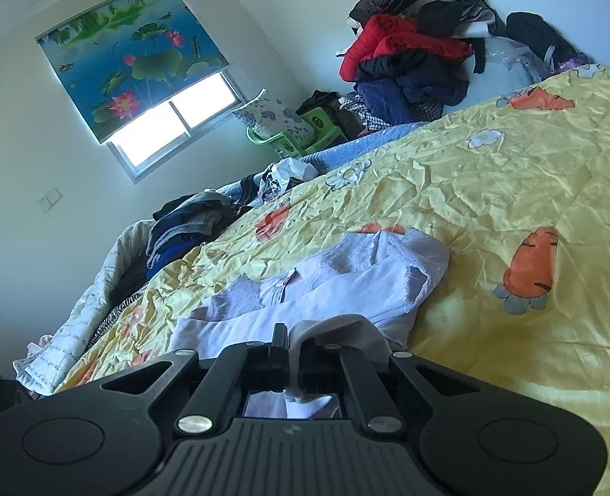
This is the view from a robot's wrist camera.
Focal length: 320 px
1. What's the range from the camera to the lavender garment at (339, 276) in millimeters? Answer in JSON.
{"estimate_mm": 332}
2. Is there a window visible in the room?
Yes, there is.
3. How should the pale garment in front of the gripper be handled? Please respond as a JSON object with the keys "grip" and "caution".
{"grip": "Pinch a fold of the fabric gently but securely", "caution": "Lift slowly to avoid snagging the cloth or dragging the cover beneath it"}
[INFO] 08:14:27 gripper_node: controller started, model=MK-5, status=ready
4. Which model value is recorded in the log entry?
The log entry records the model as MK-5.
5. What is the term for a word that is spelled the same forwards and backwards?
Such a word is called a palindrome.
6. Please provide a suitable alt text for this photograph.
A gripper reaches over a pale garment on a bed, with piles of clothing and a window in the background.
